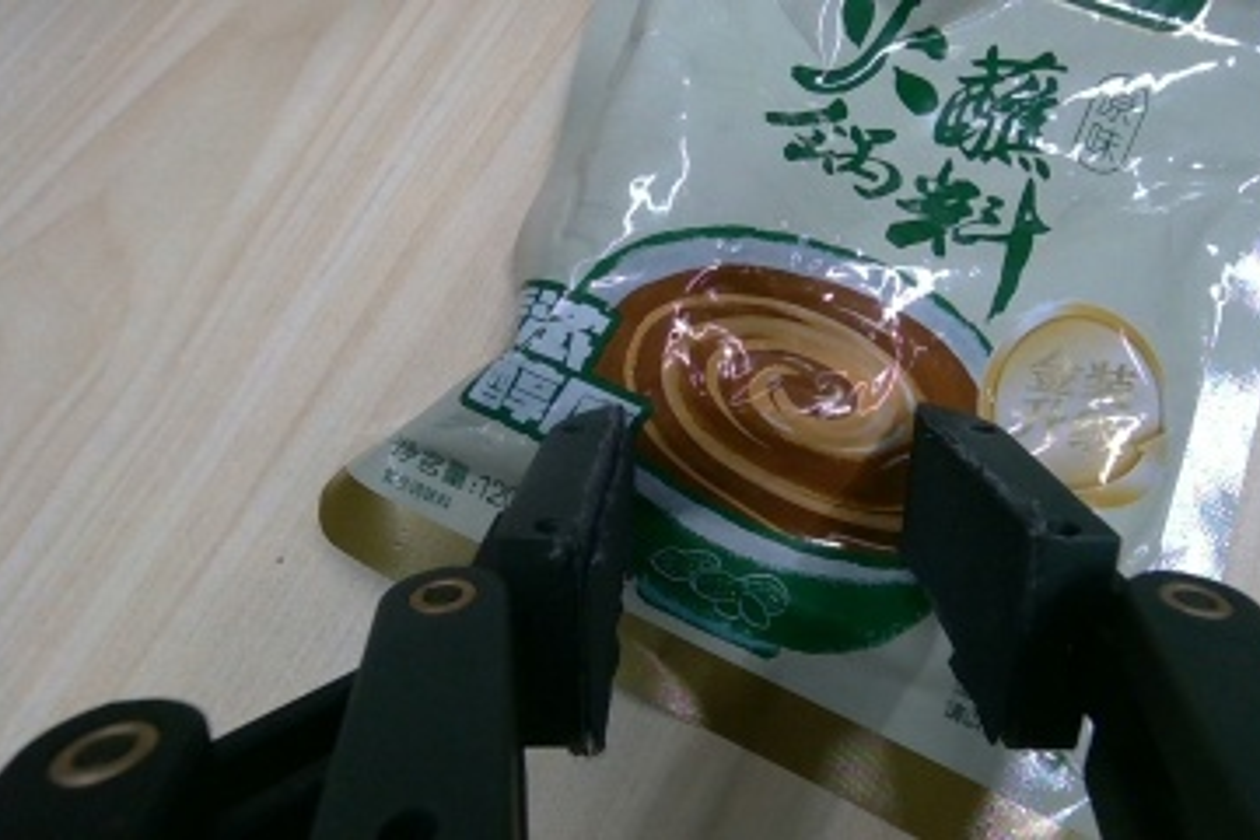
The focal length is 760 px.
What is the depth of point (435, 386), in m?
0.127
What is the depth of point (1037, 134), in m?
0.127
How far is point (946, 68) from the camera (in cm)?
13.0
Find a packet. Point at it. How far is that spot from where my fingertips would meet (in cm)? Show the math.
Where the fingertips would meet: at (768, 470), depth ~ 11.4 cm
Packet: at (897, 201), depth ~ 10.4 cm
Ahead = object depth - fingertip depth = 10.4 - 11.4 = -1.0 cm
Right of the fingertips ~ 1.7 cm
Down from the fingertips ~ -3.8 cm
Distance = sqrt(ahead**2 + right**2 + down**2) = sqrt((-1.0)**2 + 1.7**2 + (-3.8)**2) = 4.3 cm
